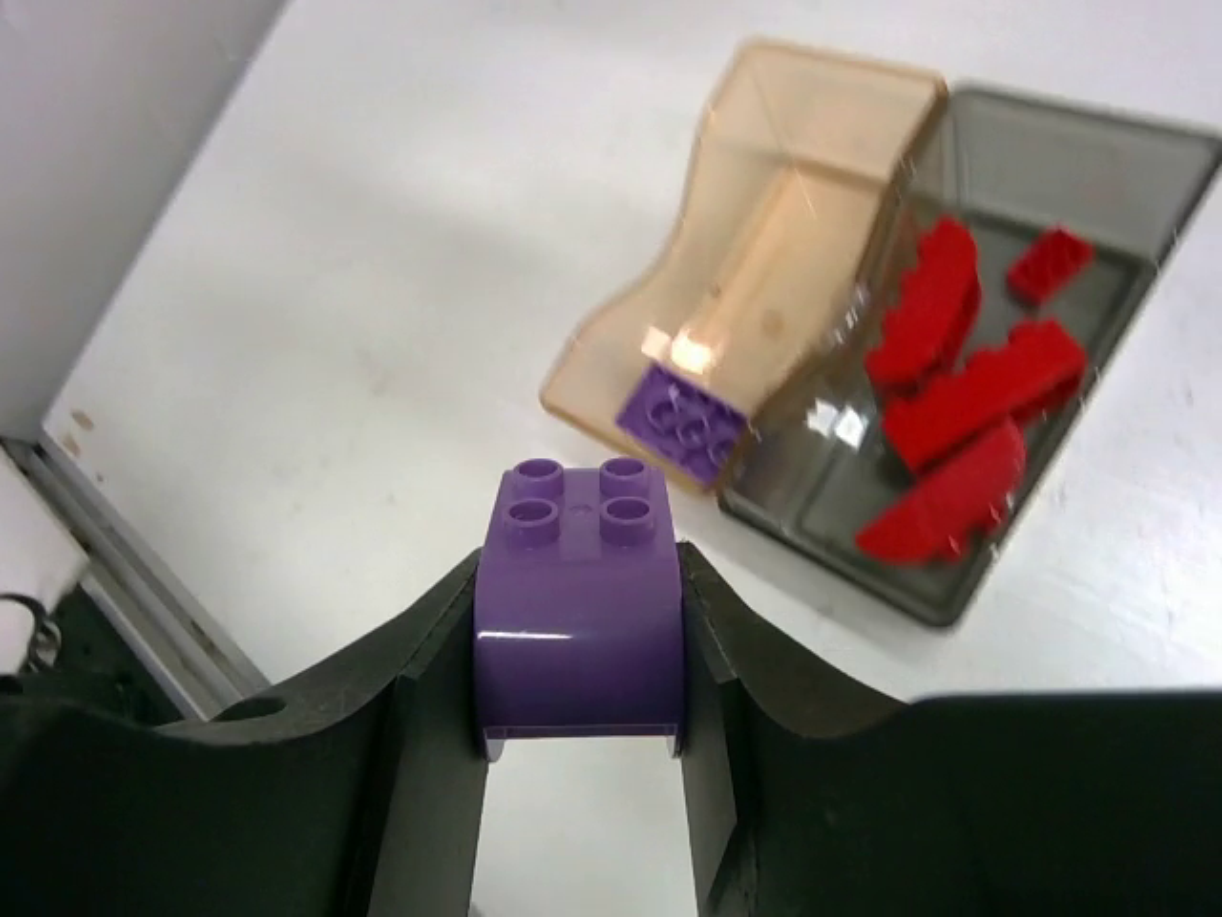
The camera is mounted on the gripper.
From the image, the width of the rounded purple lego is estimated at 3.1 centimetres.
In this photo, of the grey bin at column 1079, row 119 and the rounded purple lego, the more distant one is the grey bin.
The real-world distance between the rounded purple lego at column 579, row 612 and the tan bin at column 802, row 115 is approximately 26.1 centimetres.
